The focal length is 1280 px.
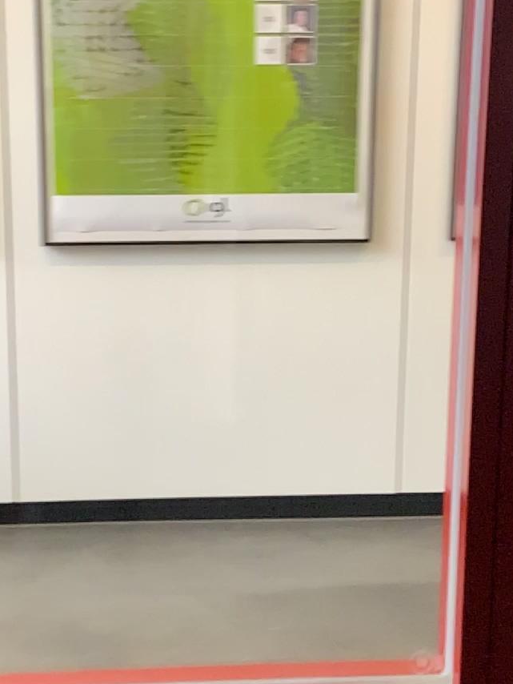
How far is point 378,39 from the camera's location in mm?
3472

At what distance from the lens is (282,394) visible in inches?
147

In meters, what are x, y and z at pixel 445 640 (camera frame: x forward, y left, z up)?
(0.95, -0.14, -0.21)

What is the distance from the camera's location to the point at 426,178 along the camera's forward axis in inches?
144

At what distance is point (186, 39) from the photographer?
3.38 metres

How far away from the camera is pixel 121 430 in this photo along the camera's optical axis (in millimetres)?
3699

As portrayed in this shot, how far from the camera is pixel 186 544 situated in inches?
144

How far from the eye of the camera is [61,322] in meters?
3.39

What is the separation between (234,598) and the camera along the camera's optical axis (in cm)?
335

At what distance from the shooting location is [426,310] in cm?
376
